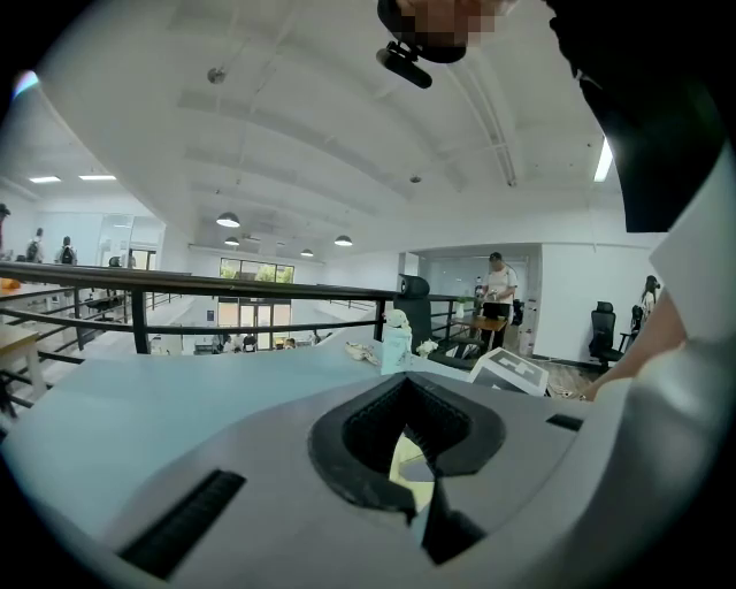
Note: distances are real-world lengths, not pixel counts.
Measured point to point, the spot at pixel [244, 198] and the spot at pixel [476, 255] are 6.78 m apart.
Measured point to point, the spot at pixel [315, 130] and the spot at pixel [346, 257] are 4.60 m apart.
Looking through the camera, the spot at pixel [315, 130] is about 2.48 m away.
